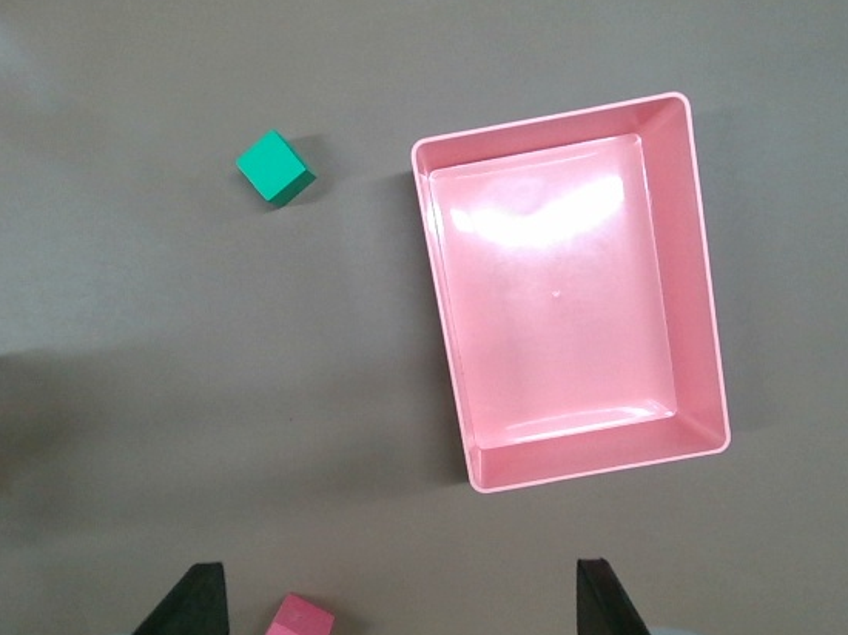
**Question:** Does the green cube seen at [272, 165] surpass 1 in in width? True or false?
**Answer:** true

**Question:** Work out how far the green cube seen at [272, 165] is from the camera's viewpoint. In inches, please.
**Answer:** roughly 22.2 in

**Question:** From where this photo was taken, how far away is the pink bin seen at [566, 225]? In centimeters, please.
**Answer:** roughly 61.1 cm

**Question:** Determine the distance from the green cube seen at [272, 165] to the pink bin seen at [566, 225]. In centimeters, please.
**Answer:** roughly 29.6 cm

